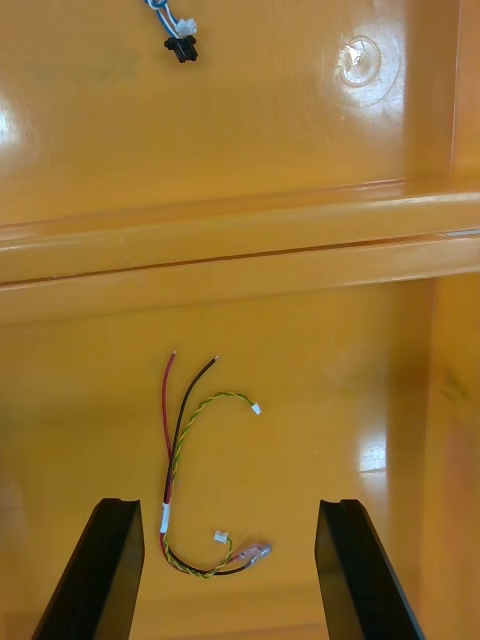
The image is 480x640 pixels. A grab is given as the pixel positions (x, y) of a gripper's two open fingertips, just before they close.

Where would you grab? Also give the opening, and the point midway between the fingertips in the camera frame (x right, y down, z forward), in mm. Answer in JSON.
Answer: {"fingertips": [[141, 52], [222, 34]], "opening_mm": 38, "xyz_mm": [-23, -126, 178]}

